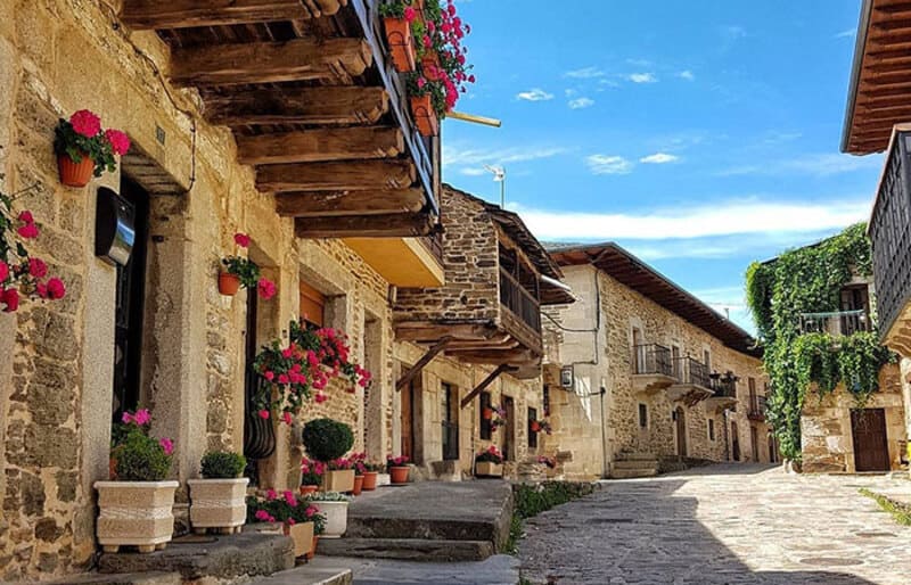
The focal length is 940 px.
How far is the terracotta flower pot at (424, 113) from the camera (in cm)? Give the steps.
Edges: (420, 95), (430, 137)
Actual span ≈ 32.0 cm
Span in the image = sqrt((430 - 420)^2 + (137 - 95)^2) = 43 px
Depth = focal length * actual span / span in the image = 940 * 32.0 / 43 = 699.5 cm
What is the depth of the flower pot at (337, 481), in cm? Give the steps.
Edges: (323, 481), (354, 481)
Actual span ≈ 30.8 cm
Span in the image = 354 - 323 = 31 px
Depth = focal length * actual span / span in the image = 940 * 30.8 / 31 = 933.9 cm
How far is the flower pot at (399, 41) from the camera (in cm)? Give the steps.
Edges: (394, 16), (406, 73)
Actual span ≈ 36.8 cm
Span in the image = sqrt((406 - 394)^2 + (73 - 16)^2) = 58 px
Depth = focal length * actual span / span in the image = 940 * 36.8 / 58 = 596.4 cm
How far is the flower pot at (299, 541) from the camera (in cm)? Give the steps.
Edges: (301, 522), (300, 557)
Actual span ≈ 24.1 cm
Span in the image = sqrt((301 - 300)^2 + (557 - 522)^2) = 35 px
Depth = focal length * actual span / span in the image = 940 * 24.1 / 35 = 647.3 cm
